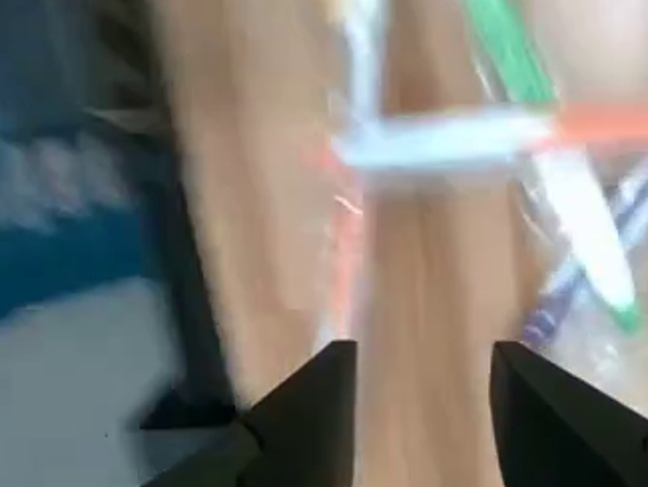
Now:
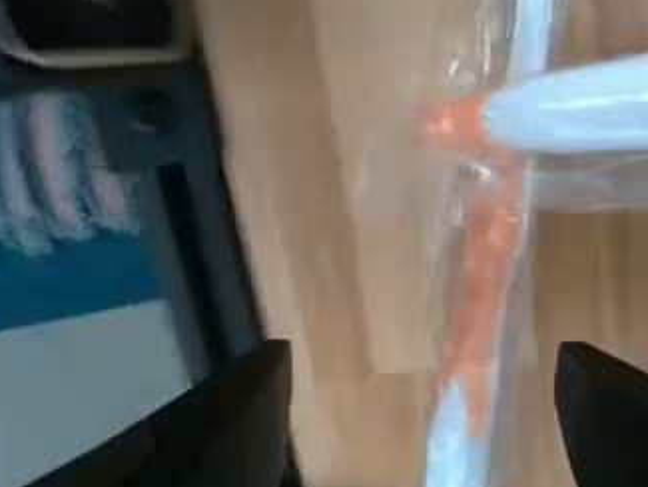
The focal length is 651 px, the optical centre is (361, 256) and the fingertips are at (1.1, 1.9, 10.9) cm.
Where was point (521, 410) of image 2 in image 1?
[374, 330]
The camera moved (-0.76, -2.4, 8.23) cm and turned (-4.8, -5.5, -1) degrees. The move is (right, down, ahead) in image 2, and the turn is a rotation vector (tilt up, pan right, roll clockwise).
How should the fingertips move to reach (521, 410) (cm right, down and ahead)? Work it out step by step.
Match in image 1: (374, 330)
Lens distortion: small
With the camera's turn undone = (374, 330) rotated by (4.8, 5.5, 1) degrees = (436, 276)
Parallax in y = 276 - 410 = -134 px
Pixels from centre = 276 - 256 = 20 px
Depth = (focal length * move down - pixels from centre * move ahead) / parallax = (651 * (-2.4) - 20 * 8.23) / (-134) = (-1562.4 - 164.6) / (-134) = -1727 / (-134) = 12.9 cm
Right of the camera = (x - centre x) * depth / focal length = (521 - 361) * 12.9 / 651 = 3.2 cm
Down from the camera = (y - centre y) * depth / focal length = (410 - 256) * 12.9 / 651 = 3.1 cm
From the fingertips = (right, down, depth) - fingertips = (3.2, 3.1, 12.9) - (1.1, 1.9, 10.9) = (2.1, 1.2, 2.0) cm
Between the fingers? maybe
